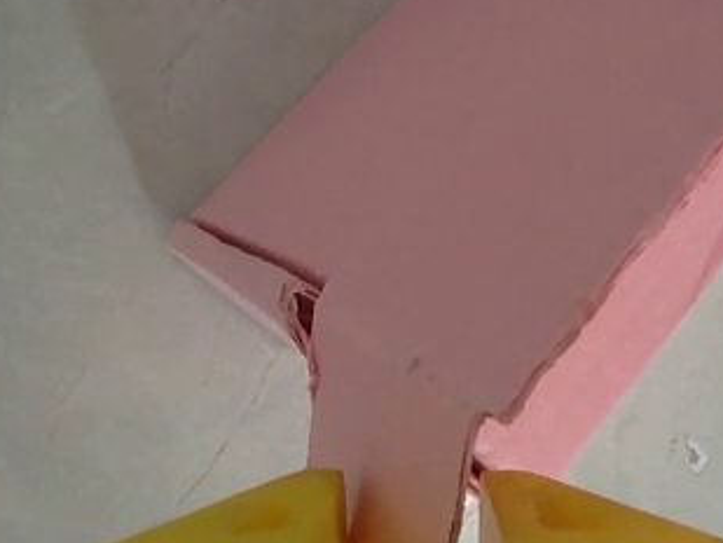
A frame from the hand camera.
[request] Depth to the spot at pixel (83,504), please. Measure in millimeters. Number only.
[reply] 202
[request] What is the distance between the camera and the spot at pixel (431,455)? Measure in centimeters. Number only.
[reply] 8.7
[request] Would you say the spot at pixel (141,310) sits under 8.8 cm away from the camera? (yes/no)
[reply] No
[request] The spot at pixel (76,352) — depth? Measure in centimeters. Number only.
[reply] 19.9
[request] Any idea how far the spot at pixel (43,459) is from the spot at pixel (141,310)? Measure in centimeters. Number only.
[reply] 3.6
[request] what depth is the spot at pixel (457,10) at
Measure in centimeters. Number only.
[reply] 17.2
